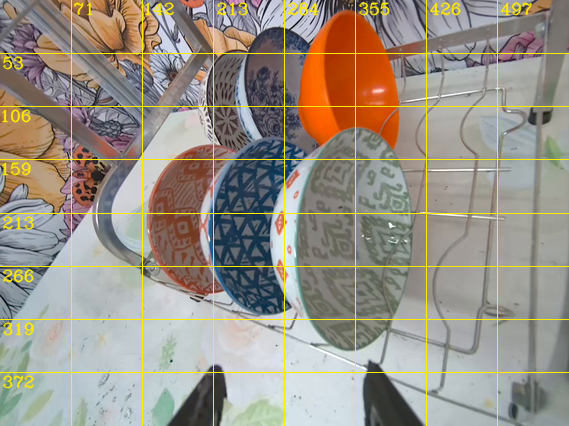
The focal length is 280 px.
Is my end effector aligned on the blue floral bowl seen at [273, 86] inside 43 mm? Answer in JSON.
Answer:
{"estimate": false}
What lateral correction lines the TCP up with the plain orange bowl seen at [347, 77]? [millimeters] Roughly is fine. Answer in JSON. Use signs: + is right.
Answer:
{"right_mm": 53}
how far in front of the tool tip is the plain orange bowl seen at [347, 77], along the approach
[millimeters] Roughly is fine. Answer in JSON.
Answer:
{"estimate_mm": 219}
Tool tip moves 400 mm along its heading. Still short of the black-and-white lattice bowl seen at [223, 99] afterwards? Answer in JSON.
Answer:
{"estimate": false}
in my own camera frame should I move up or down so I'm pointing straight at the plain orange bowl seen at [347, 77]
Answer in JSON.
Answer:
{"estimate": "up"}
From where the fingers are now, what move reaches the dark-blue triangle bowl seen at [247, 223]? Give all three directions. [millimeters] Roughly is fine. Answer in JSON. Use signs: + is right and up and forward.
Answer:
{"right_mm": -26, "up_mm": 7, "forward_mm": 93}
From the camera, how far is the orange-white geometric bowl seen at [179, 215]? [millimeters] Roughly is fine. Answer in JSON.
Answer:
{"estimate_mm": 257}
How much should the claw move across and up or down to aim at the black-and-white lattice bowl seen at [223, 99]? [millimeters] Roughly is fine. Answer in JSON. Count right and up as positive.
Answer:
{"right_mm": -64, "up_mm": 64}
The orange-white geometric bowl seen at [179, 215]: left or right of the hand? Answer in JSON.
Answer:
{"estimate": "left"}
